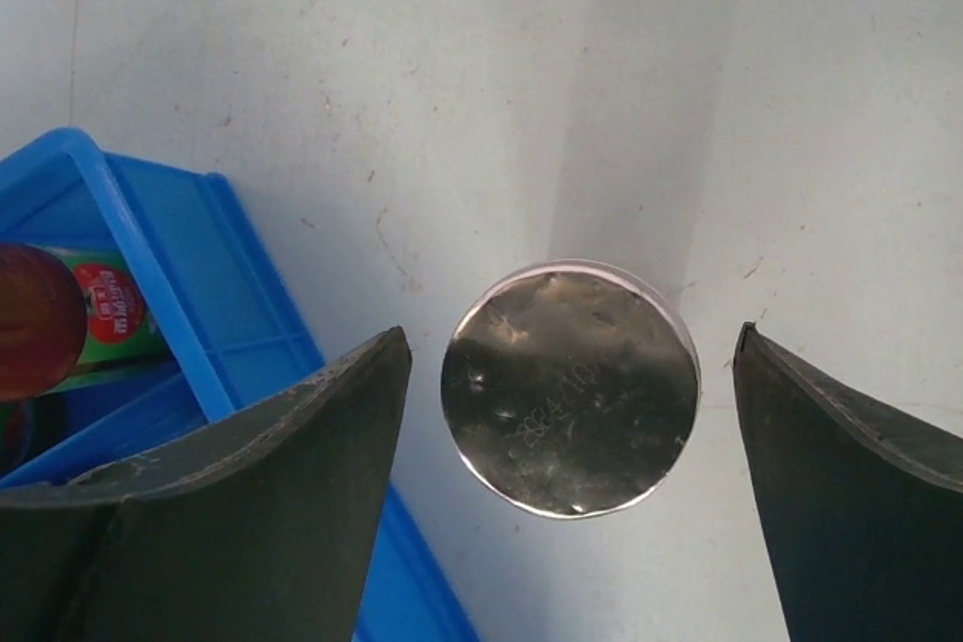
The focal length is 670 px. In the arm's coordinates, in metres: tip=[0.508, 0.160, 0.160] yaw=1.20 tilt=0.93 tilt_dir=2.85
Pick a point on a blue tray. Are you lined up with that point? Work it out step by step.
Blue tray: pixel (73, 196)
Going straight down, the gripper lands at: (568, 347)
Gap right in the picture ~ -0.196 m
Gap up in the picture ~ 0.048 m
Picture right, in the arm's axes = (cos(yaw), sin(yaw)) = (cos(1.20), sin(1.20)) = (0.362, 0.932)
Picture up, in the arm's axes = (-sin(yaw), cos(yaw)) = (-0.932, 0.362)
Move = gap right * picture right + gap up * picture up = -0.196 * (0.362, 0.932) + 0.048 * (-0.932, 0.362) = (-0.116, -0.165) m
New position = tip + move = (0.508, 0.160) + (-0.116, -0.165) = (0.392, -0.005) m
Length of the move = sqrt((-0.116)**2 + (-0.165)**2) = 0.202 m
Lined up (within 0.02 m)? 0.202 >= 0.02, so no
